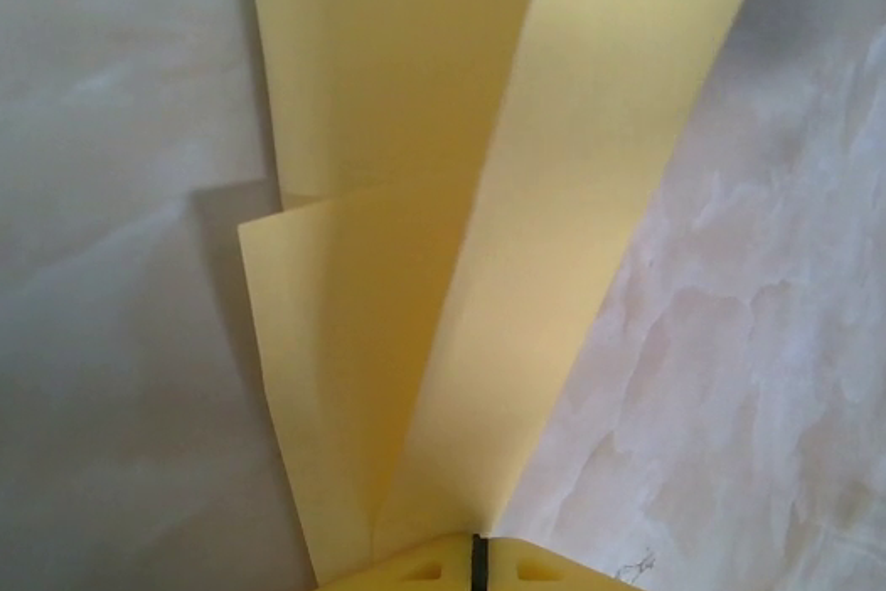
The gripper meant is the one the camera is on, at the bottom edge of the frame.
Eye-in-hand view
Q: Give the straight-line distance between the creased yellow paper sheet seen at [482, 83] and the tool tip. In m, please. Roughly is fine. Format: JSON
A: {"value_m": 0.06}
